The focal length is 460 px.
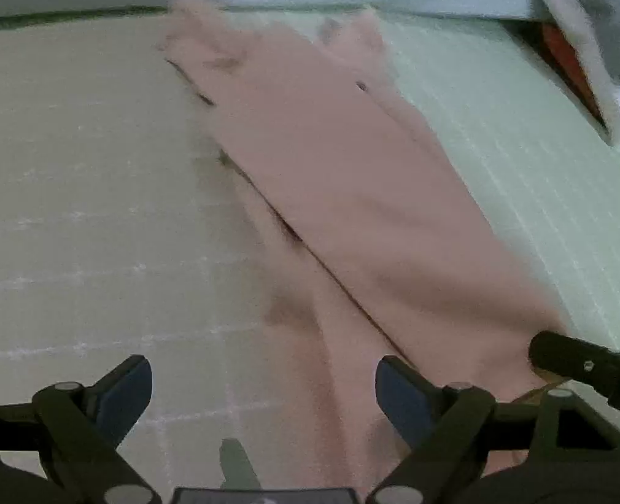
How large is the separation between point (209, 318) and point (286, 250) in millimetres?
65

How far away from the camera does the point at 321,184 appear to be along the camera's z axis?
303mm

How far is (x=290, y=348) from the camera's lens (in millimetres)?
247

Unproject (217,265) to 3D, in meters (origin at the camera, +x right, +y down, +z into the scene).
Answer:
(-0.055, 0.008, 0.269)

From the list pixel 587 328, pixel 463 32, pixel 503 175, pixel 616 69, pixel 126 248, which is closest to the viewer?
pixel 126 248

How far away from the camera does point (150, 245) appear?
26.6 cm

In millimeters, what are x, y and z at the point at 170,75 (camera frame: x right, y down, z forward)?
(-122, -159, 374)

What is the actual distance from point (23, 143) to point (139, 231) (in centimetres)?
13.4

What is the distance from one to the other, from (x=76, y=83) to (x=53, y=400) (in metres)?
0.354

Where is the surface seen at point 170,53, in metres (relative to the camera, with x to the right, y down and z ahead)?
(-0.130, -0.192, 0.394)

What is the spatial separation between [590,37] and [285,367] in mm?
624

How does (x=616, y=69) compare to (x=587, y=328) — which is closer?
(x=587, y=328)

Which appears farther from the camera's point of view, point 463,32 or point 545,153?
point 463,32

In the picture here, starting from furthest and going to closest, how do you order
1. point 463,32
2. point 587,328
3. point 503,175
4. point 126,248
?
1. point 463,32
2. point 503,175
3. point 587,328
4. point 126,248

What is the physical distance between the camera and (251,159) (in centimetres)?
31.1

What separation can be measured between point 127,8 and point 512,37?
595mm

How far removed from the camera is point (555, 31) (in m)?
0.592

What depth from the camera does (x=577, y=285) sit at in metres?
0.336

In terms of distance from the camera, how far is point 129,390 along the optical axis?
109 mm

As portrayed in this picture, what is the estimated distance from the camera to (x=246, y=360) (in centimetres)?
23.8

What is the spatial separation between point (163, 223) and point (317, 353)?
0.126 metres

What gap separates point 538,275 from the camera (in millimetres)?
330

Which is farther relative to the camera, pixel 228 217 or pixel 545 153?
pixel 545 153
